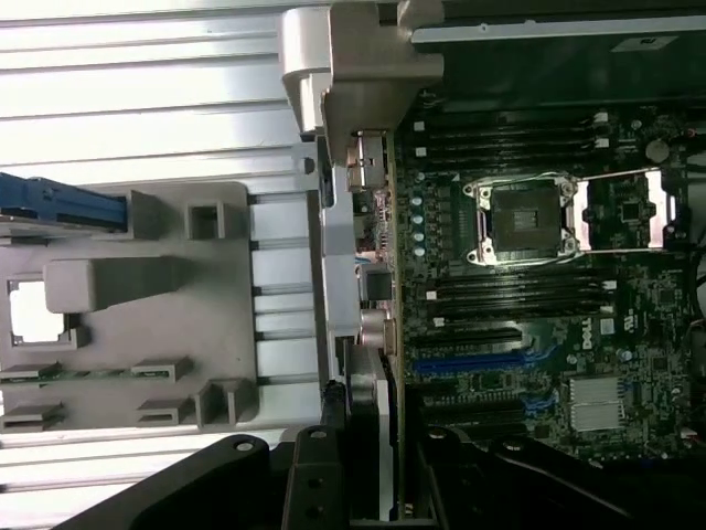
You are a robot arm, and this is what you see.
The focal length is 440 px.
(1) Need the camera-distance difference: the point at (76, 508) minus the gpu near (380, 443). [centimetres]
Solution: 26.6 cm
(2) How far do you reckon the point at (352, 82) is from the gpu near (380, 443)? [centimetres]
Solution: 9.3 cm
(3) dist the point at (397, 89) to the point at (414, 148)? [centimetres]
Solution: 25.6 cm
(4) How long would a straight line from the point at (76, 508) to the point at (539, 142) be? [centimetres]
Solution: 51.3 cm
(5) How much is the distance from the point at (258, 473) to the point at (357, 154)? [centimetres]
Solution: 8.8 cm
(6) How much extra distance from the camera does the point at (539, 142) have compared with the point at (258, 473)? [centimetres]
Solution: 26.0 cm
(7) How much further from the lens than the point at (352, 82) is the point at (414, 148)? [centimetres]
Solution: 25.1 cm
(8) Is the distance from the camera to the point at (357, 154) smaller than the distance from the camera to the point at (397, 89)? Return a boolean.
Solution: false
